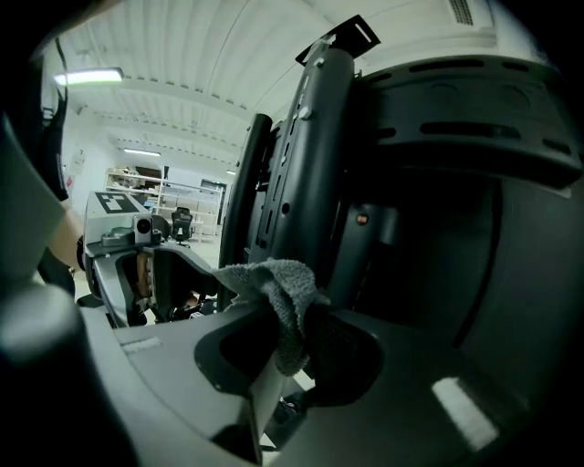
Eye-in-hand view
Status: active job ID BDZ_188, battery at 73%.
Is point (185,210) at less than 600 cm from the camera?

Yes.

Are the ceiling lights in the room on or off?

The ceiling lights are on.

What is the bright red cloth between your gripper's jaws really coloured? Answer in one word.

Grey

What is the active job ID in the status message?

The active job ID is BDZ_188.

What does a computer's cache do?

A cache keeps frequently used data close at hand so it can be accessed more quickly.

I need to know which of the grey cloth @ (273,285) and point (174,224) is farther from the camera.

Point (174,224).

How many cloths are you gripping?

Just one

